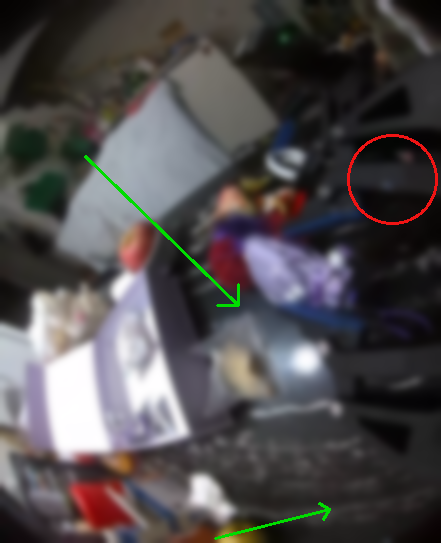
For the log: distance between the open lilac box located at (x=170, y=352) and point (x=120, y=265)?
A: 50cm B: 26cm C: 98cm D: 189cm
B
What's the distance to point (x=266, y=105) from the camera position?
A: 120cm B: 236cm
A
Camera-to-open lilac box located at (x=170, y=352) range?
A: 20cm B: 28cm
A
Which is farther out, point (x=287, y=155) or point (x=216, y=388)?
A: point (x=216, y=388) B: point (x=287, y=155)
B
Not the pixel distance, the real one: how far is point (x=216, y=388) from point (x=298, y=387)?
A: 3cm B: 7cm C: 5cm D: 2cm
B
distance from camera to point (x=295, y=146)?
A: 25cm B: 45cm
A
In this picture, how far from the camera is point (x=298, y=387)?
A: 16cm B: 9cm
A
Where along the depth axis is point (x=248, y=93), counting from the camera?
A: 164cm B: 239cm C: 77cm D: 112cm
D
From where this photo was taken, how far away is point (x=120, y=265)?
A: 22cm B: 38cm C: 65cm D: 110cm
B
